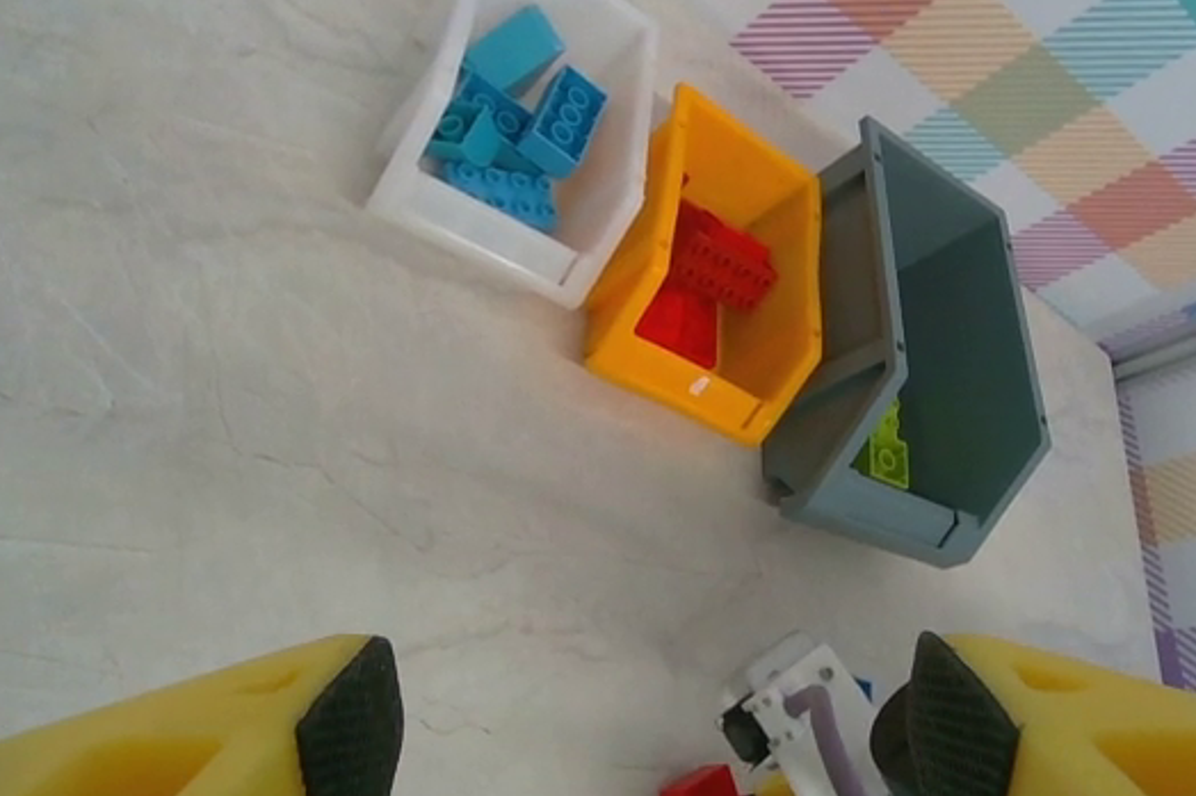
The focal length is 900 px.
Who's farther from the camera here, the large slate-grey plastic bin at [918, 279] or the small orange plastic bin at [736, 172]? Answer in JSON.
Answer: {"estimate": "large slate-grey plastic bin"}
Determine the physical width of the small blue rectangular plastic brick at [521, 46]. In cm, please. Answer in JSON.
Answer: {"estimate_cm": 4.8}
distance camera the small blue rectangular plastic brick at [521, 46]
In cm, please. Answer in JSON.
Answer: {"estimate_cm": 51.0}
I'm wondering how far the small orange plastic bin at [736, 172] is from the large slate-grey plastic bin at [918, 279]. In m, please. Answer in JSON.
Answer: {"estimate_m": 0.198}
